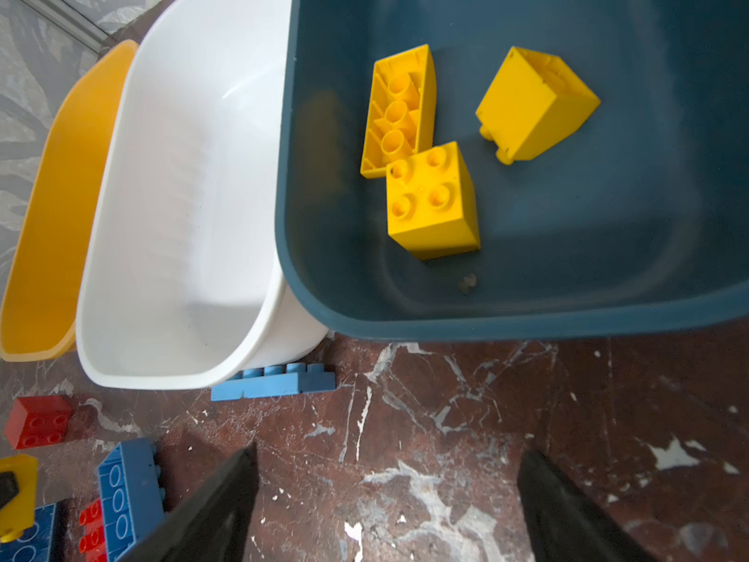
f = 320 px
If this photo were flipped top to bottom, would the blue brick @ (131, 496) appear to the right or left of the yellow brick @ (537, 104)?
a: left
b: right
a
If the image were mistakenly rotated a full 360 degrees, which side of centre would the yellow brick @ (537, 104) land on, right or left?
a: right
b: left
a
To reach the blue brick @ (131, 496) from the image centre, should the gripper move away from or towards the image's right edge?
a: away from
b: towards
a
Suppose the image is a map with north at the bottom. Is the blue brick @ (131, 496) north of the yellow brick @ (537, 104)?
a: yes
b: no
a
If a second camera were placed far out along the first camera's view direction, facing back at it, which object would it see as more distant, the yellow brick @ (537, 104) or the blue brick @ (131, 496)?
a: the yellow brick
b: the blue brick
a
